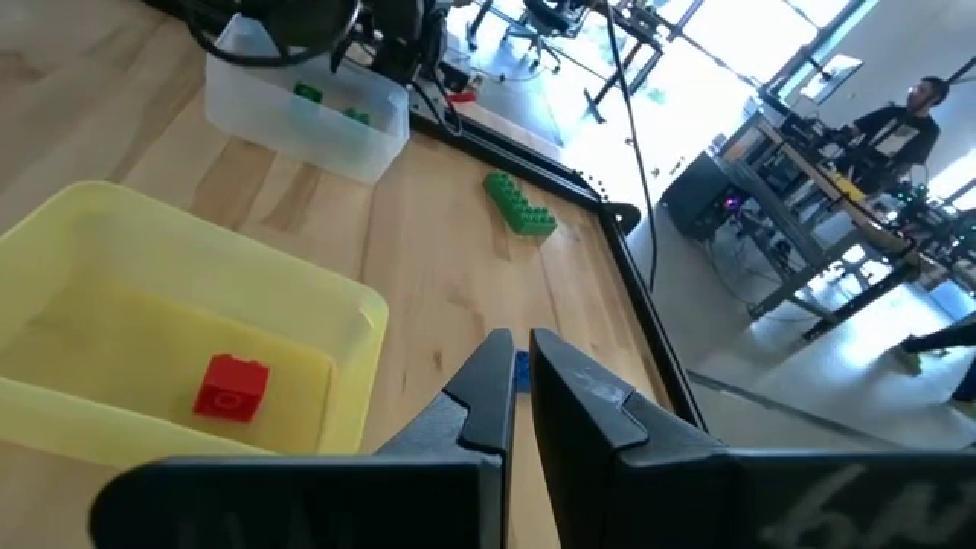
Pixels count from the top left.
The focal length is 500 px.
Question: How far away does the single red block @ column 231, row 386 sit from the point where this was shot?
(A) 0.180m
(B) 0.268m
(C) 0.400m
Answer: B

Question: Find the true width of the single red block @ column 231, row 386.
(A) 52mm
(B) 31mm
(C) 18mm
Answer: B

